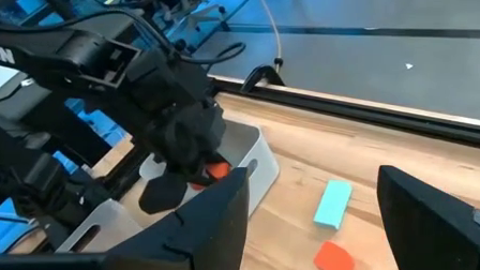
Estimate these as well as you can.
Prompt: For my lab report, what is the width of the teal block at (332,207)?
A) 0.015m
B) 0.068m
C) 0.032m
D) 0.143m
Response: C

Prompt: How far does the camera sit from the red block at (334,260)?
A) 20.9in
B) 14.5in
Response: B

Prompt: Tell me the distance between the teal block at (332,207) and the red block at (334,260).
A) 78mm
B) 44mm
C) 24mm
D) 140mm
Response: A

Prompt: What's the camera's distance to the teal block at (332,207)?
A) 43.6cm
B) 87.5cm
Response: A

